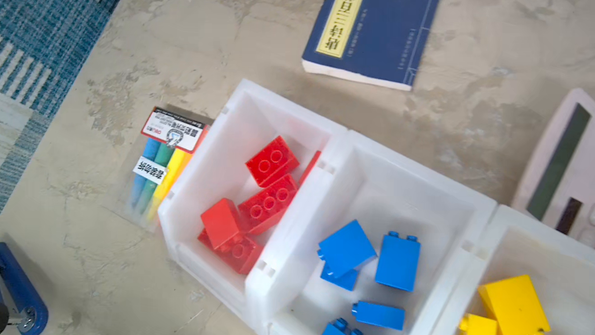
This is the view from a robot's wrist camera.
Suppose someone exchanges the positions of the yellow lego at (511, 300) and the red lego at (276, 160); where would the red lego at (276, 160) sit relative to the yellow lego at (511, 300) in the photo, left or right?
Right.

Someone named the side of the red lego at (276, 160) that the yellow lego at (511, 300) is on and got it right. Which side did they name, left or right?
Right.

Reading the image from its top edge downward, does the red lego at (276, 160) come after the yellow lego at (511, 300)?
No.

